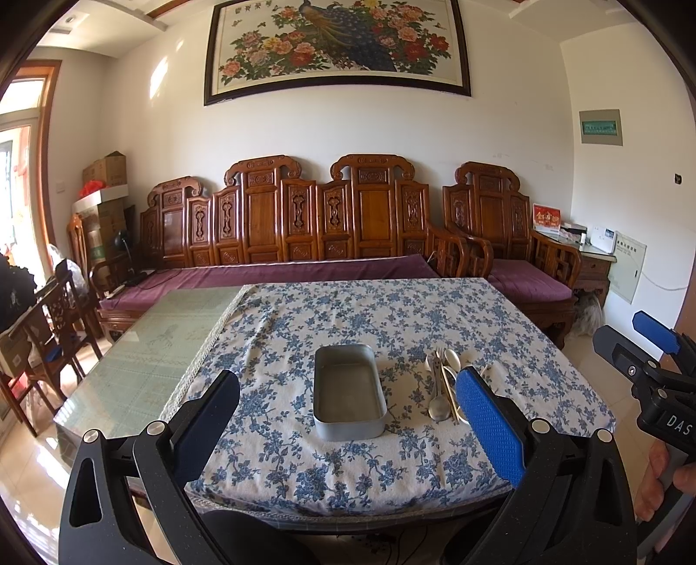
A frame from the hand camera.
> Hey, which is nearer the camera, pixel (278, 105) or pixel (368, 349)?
pixel (368, 349)
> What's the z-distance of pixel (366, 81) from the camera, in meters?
1.29
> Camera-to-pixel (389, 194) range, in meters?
1.56
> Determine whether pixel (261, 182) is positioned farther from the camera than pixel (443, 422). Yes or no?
yes
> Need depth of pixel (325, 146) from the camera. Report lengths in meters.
1.50
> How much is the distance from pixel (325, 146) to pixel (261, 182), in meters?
0.47
